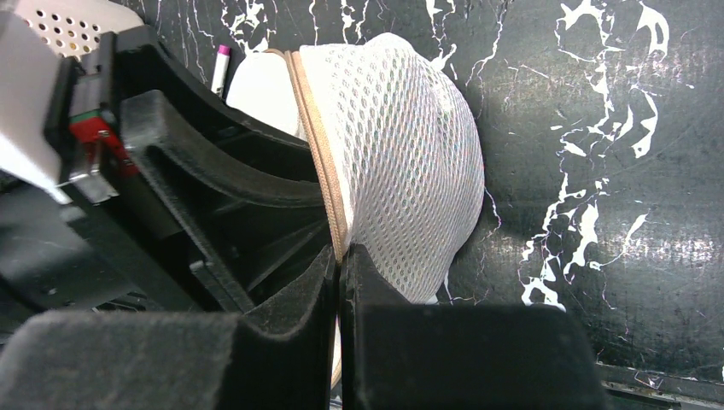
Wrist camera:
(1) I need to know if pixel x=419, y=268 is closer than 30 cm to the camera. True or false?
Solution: true
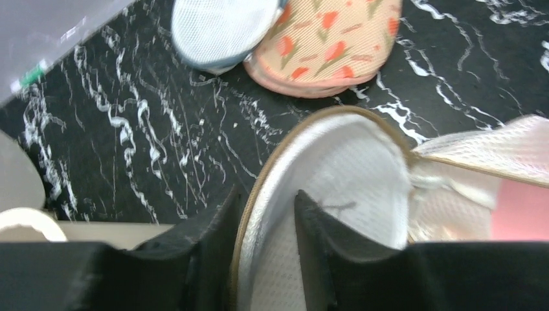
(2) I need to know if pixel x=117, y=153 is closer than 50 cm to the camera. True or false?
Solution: true
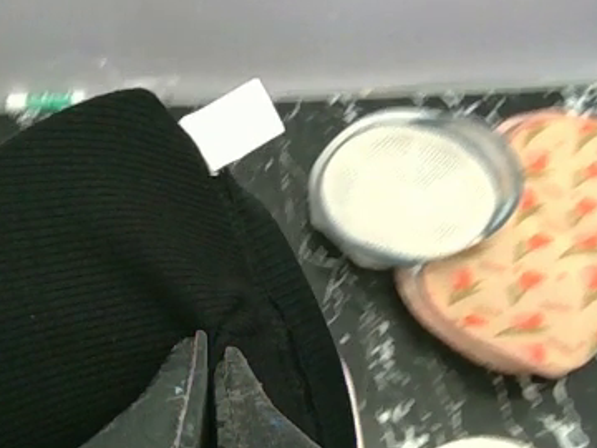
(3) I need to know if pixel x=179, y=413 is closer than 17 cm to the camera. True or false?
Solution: true
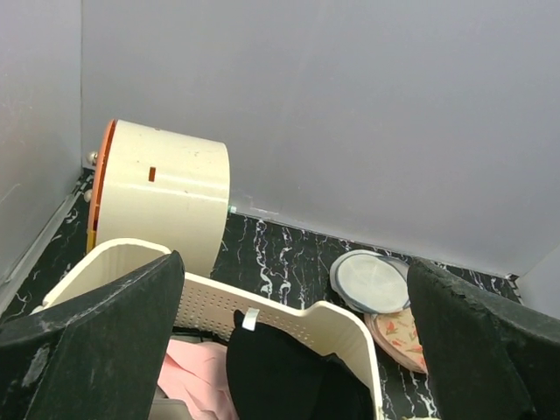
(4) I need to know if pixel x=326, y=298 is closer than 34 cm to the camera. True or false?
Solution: false
